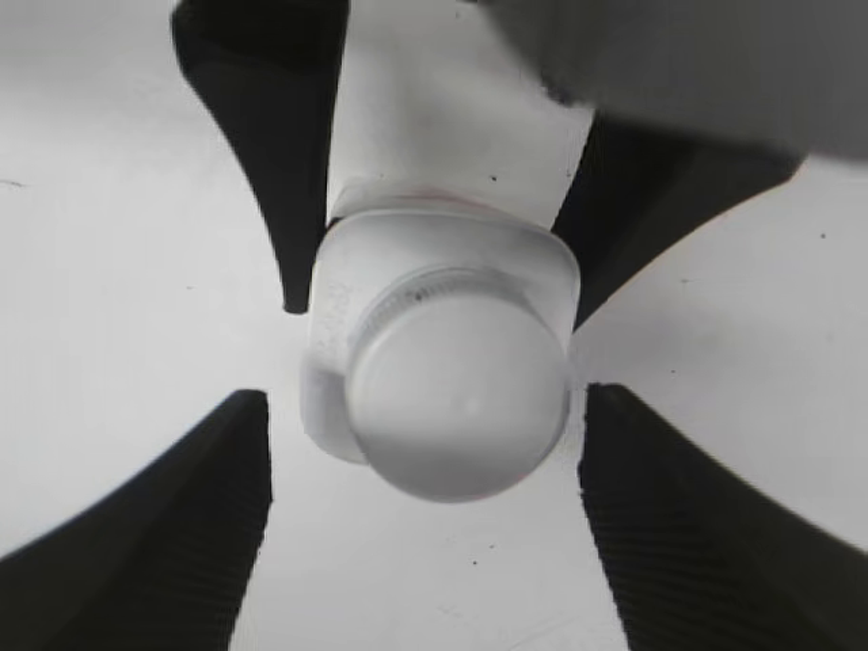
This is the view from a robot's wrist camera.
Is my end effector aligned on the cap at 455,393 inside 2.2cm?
yes
